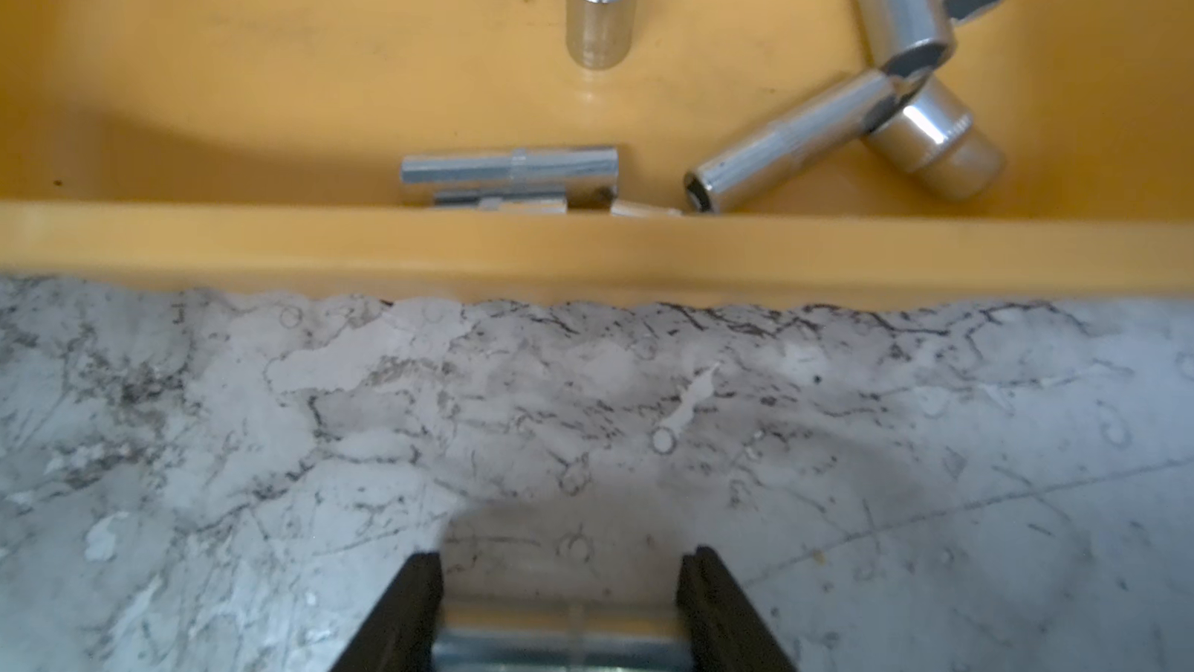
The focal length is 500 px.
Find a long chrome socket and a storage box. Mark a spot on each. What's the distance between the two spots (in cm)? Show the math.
Long chrome socket: pixel (842, 114), depth ≈ 10.6 cm
Storage box: pixel (163, 70), depth ≈ 12.4 cm
Difference in the image plane ≈ 16.0 cm
Depth difference = 12.4 − 10.6 = 1.8 cm
Distance = √(difference in the image plane² + depth difference²) = √(16.0² + 1.8²) = 16.1 cm
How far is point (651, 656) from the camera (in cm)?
8.8
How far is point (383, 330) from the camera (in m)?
0.111
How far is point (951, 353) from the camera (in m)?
0.106
